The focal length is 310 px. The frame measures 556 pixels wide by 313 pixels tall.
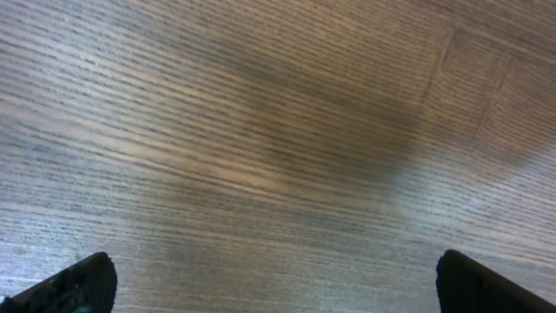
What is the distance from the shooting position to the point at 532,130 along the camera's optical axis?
0.167 m

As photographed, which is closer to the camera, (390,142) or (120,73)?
(120,73)

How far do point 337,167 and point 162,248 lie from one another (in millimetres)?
86

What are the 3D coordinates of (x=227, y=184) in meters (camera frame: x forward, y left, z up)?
(0.136, 0.022, -0.012)

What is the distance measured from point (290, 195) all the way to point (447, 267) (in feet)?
0.235

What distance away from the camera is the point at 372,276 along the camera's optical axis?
0.163 m

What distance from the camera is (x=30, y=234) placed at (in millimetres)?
123

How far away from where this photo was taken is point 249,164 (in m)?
0.136

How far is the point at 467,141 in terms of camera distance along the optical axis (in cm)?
15.9

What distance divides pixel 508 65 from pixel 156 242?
0.617 feet

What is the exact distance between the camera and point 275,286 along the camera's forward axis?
5.97 inches

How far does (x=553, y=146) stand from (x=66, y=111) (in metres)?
0.240

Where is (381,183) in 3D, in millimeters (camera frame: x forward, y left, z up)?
(153, -51, -13)

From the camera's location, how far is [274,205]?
0.469 feet

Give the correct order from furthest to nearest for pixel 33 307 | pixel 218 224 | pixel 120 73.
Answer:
pixel 218 224, pixel 120 73, pixel 33 307

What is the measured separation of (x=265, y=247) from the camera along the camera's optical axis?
14.6 centimetres

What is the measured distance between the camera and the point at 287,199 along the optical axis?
144mm

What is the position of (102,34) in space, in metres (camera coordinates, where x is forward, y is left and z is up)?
(0.114, 0.065, 0.045)

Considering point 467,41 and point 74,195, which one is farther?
point 467,41

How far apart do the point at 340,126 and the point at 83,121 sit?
105mm

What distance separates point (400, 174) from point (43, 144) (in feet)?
0.507

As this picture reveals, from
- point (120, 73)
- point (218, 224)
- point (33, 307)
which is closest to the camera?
point (33, 307)

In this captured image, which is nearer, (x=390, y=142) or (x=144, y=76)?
(x=144, y=76)
